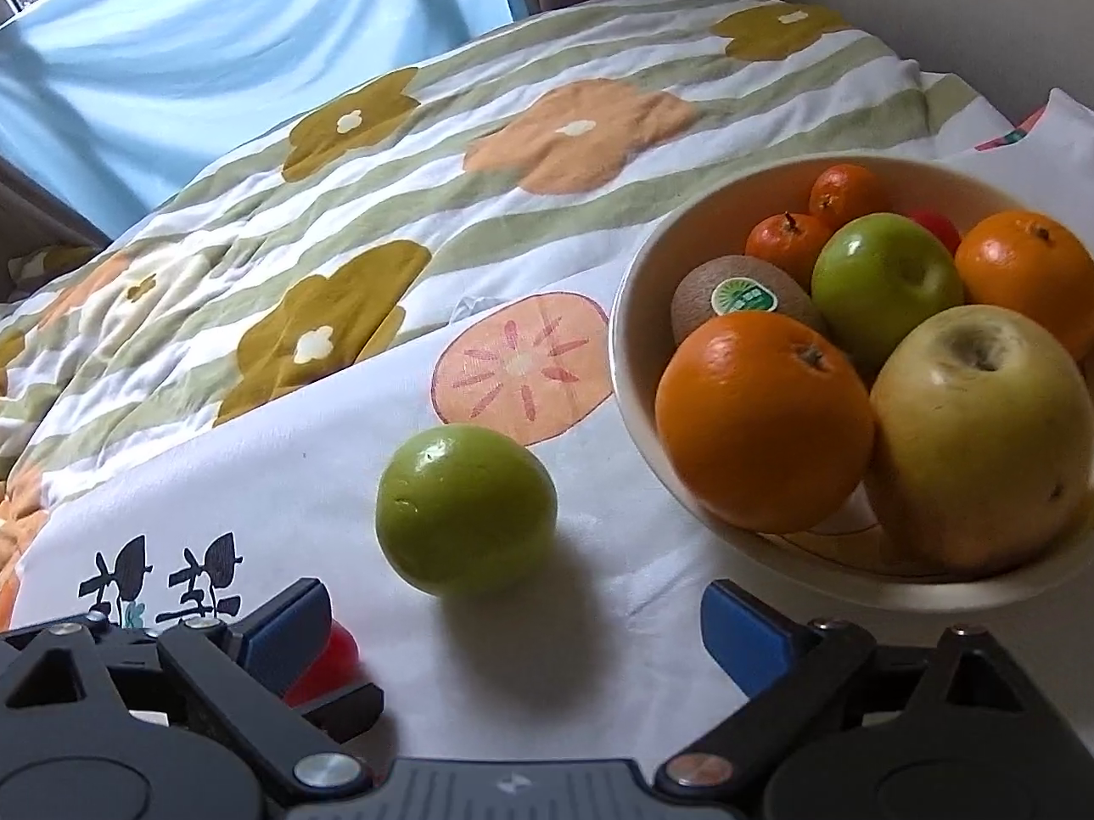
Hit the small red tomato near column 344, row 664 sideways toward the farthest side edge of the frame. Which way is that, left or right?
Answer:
right
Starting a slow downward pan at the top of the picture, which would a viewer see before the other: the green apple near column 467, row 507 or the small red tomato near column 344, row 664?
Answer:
the green apple
